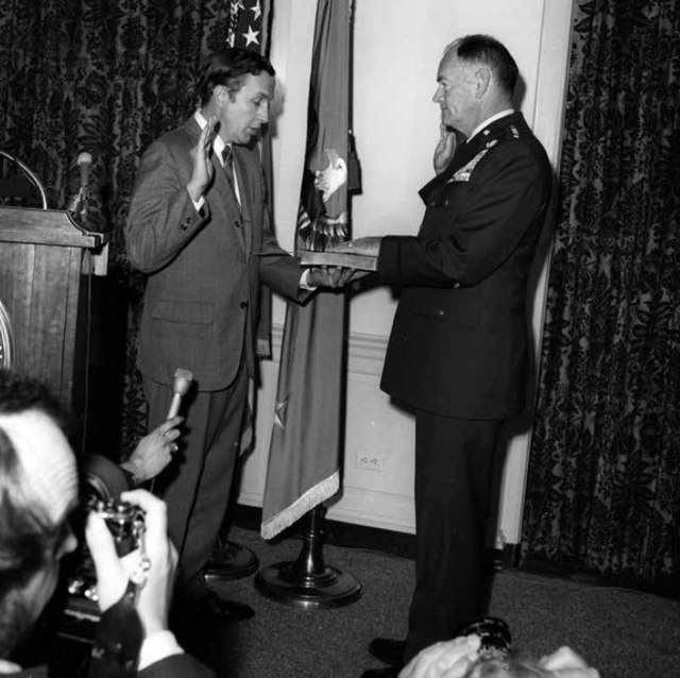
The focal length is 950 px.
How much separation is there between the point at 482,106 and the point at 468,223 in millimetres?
393

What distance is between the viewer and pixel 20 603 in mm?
1029

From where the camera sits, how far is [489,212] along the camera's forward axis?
2.57 m

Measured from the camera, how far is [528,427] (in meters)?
3.67

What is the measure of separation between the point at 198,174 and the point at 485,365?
976 millimetres

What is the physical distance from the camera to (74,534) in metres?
1.20

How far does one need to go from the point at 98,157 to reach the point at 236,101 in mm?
1192

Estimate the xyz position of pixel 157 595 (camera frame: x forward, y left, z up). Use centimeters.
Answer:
(104, 20, -28)

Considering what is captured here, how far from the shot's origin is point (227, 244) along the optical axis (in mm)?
2930

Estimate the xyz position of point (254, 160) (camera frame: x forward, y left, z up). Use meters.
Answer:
(3.19, 0.29, 0.60)

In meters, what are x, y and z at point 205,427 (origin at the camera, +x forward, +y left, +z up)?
(2.91, 0.41, -0.27)

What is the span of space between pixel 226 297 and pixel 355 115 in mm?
1170

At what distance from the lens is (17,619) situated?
1032 mm

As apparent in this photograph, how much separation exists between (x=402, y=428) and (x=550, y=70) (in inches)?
58.2

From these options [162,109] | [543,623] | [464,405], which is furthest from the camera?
[162,109]

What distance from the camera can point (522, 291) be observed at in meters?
2.71

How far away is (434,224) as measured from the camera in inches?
108

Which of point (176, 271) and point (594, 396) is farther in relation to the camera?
point (594, 396)

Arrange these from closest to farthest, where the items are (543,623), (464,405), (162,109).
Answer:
(464,405) < (543,623) < (162,109)

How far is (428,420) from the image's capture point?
2715 mm

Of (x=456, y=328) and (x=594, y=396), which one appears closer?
(x=456, y=328)

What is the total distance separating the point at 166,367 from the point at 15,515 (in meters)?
1.91
